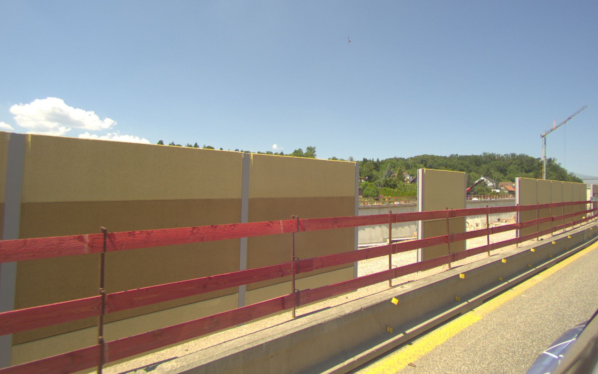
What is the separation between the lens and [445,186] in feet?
56.8

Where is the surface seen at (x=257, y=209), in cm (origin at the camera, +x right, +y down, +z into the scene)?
(-118, 61, 947)

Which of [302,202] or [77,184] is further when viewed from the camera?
[302,202]

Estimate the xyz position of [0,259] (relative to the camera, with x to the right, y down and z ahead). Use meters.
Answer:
(-5.33, 1.25, 5.73)

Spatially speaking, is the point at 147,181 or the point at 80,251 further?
the point at 147,181

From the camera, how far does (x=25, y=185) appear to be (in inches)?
236

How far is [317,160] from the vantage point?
438 inches

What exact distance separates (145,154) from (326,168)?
235 inches

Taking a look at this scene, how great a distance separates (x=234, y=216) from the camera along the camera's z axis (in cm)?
896

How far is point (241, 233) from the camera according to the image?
910 cm

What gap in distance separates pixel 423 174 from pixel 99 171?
13.6 m

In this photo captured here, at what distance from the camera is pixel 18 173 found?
594 centimetres

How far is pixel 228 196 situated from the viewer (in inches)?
350

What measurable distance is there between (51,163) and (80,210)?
100cm

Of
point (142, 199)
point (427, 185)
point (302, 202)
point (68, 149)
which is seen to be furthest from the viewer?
point (427, 185)

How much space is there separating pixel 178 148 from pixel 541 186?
32328 millimetres

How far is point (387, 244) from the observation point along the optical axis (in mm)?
39509

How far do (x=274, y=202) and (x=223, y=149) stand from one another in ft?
7.19

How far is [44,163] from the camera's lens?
244 inches

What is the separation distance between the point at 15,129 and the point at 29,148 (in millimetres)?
386

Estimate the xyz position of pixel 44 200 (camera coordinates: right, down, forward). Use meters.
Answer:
(-4.89, 0.25, 6.19)

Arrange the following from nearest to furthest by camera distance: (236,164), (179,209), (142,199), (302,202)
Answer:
1. (142,199)
2. (179,209)
3. (236,164)
4. (302,202)

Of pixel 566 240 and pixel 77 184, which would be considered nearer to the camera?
pixel 77 184
